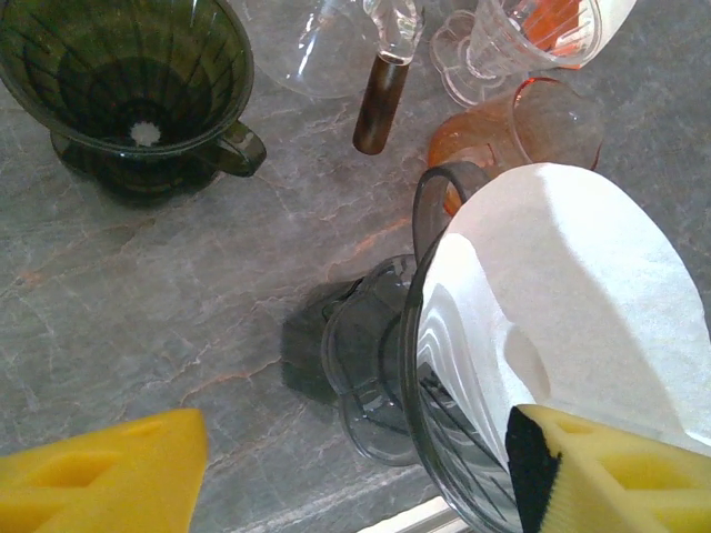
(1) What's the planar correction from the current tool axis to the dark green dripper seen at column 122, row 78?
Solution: left: 131 mm, then up: 62 mm
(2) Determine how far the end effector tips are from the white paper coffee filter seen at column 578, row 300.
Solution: 99 mm
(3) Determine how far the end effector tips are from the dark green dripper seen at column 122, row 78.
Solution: 241 mm
